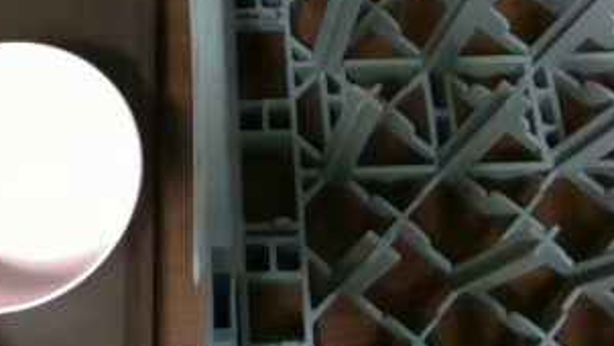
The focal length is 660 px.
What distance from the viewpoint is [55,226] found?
0.965ft

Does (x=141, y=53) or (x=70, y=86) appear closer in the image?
(x=70, y=86)

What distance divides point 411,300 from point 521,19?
15.8 centimetres

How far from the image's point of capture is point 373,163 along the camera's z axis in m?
0.320

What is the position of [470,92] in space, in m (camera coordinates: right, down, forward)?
(0.076, -0.038, 0.333)

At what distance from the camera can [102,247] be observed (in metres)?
0.270

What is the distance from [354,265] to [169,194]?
0.104 meters

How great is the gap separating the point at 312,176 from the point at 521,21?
140 mm

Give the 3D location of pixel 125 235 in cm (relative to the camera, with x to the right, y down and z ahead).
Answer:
(-8.6, 2.9, 30.2)

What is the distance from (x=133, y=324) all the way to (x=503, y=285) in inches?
6.59

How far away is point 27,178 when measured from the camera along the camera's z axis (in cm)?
29.9

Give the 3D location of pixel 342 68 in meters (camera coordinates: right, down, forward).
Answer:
(0.016, -0.051, 0.329)

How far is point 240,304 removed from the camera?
0.289 meters

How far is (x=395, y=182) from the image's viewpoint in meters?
0.321

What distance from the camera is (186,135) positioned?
0.324m

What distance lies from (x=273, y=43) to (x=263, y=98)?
31 mm

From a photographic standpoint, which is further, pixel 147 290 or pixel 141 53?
pixel 141 53

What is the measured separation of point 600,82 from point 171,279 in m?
0.230

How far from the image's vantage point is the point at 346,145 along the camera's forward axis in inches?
10.63

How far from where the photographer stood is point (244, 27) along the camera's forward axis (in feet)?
1.097
